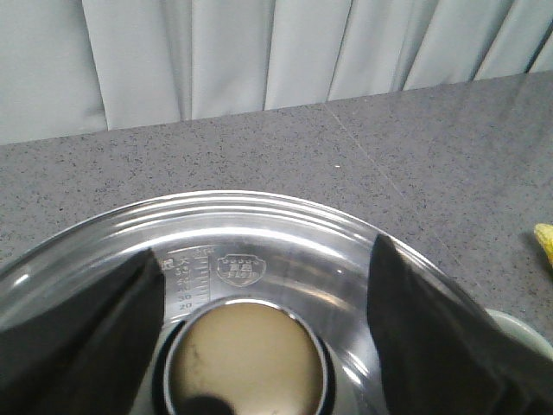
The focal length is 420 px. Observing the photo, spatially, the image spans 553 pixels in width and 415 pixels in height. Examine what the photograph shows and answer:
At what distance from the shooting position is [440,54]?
1.978 feet

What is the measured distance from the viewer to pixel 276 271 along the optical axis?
0.751ft

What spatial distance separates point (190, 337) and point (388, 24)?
511 mm

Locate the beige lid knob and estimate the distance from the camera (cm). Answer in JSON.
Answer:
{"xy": [246, 358], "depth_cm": 10.8}

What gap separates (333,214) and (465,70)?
53.4 centimetres

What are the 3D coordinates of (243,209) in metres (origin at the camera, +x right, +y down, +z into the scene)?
(-0.018, 0.011, 0.224)

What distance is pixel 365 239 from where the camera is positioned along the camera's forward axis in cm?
21.7

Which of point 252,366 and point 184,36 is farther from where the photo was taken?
point 184,36

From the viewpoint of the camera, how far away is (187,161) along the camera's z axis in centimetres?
45.4

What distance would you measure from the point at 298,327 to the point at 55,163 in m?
0.389

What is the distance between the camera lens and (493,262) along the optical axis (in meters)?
0.397

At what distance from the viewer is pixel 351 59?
21.46 inches

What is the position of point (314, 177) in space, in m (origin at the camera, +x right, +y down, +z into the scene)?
(0.040, -0.012, 0.457)

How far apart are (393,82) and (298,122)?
17.3cm

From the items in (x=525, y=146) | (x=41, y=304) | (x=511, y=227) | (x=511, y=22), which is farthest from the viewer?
(x=511, y=22)

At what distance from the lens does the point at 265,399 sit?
0.102 metres

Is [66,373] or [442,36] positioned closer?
[66,373]

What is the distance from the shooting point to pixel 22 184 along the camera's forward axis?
1.319 ft
